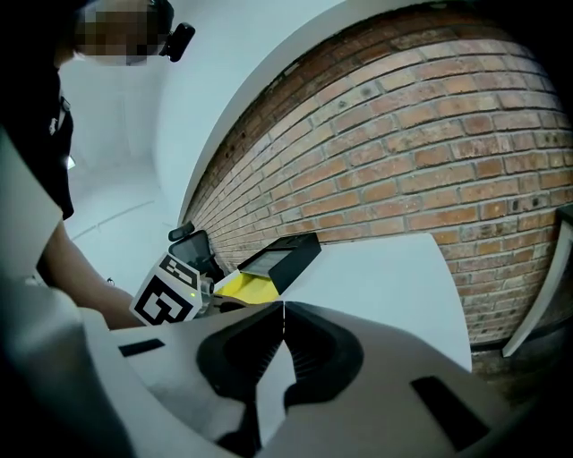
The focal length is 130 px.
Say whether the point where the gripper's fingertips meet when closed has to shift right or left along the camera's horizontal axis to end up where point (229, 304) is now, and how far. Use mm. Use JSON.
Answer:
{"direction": "left", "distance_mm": 85}

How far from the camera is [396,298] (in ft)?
0.614

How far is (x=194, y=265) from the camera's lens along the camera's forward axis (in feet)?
4.334

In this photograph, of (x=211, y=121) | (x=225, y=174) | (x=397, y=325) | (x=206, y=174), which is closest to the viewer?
(x=397, y=325)

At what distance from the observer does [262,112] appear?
462 millimetres

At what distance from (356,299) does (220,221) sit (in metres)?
1.126

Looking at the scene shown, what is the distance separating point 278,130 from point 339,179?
313mm

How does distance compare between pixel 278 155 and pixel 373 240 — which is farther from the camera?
pixel 278 155

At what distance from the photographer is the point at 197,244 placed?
53.68 inches

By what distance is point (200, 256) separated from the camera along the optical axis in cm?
135.1

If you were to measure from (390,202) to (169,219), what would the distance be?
3.090 metres

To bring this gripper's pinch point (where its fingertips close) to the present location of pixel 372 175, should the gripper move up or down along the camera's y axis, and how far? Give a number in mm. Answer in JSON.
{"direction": "up", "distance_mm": 223}

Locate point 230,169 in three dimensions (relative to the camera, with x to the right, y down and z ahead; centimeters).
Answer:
(-33.8, -37.9, 73.7)

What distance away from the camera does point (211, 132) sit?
50.6 cm

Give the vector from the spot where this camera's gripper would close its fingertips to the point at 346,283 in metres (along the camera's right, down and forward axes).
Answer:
(0.145, 0.065, 0.184)

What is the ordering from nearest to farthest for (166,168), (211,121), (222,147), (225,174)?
(211,121) → (222,147) → (225,174) → (166,168)

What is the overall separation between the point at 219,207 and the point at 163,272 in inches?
39.86

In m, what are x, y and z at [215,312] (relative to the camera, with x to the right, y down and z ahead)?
(-0.096, 0.108, 0.154)

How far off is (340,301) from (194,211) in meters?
1.800

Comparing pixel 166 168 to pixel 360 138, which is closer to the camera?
pixel 360 138

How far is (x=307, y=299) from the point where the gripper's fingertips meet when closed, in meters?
0.221

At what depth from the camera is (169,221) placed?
6.895ft

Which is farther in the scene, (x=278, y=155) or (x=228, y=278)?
(x=228, y=278)

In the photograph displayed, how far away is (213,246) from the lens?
1497mm

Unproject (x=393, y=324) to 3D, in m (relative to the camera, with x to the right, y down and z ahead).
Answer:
(0.161, 0.139, 0.149)

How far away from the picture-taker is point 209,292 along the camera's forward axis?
16.7 centimetres

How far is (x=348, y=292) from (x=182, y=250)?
1690 millimetres
